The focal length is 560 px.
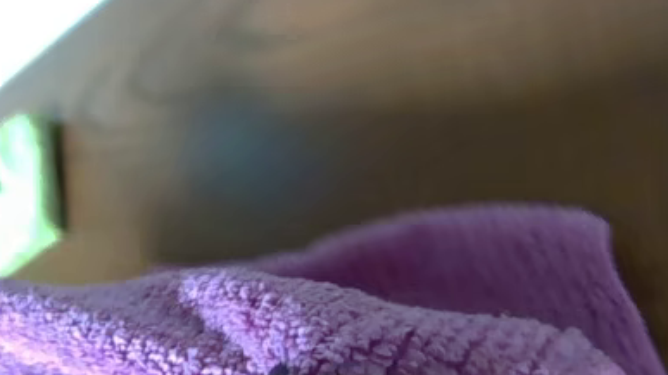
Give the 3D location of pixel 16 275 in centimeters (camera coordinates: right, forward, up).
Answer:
(-29.8, 50.4, -8.3)

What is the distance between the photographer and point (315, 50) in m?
0.299

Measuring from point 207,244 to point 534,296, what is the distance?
19.5 cm

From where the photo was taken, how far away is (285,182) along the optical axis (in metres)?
0.297

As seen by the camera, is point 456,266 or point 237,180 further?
point 237,180

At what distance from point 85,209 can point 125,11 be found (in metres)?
0.165

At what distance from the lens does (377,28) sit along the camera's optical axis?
0.274 meters

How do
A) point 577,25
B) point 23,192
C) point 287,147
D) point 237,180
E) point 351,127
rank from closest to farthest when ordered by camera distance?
point 577,25 → point 351,127 → point 287,147 → point 237,180 → point 23,192

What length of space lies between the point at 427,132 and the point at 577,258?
0.082 m

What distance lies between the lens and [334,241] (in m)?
0.265

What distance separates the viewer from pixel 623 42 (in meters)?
0.201

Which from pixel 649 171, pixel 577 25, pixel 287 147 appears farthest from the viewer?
pixel 287 147

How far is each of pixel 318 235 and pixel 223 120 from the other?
0.110m

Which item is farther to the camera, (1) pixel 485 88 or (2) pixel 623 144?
(1) pixel 485 88

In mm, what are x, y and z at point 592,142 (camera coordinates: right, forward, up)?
(90, 202, 16)

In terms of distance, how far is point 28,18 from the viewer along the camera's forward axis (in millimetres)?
563

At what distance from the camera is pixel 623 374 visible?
0.571 feet

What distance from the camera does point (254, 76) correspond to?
0.328 metres

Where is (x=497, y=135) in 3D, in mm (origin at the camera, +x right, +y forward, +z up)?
(64, 225, 20)

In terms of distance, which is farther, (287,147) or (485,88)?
(287,147)

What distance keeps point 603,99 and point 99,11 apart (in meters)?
0.432

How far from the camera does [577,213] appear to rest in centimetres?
19.9

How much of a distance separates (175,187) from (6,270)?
24.8cm
